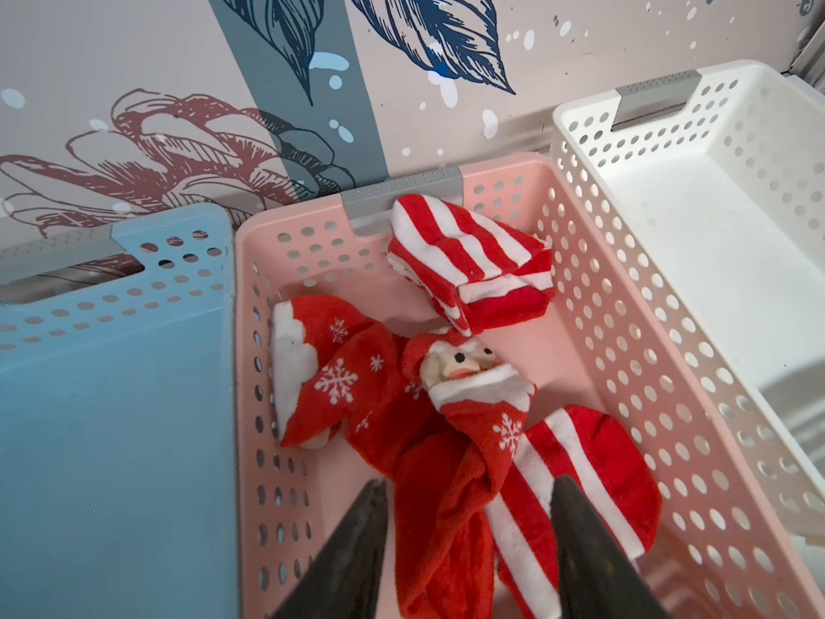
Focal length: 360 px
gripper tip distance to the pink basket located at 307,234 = 19.4 cm
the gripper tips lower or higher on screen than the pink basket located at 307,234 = lower
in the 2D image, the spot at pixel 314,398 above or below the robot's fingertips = above
